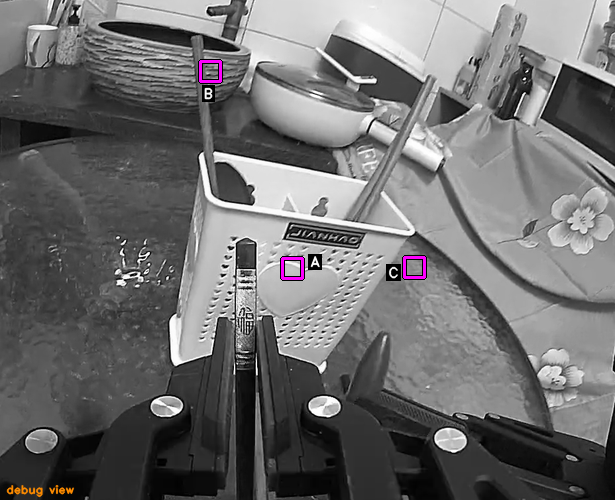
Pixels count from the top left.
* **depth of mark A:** 25.8 cm.
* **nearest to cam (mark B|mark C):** Mark C.
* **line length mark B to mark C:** 52.6 cm.
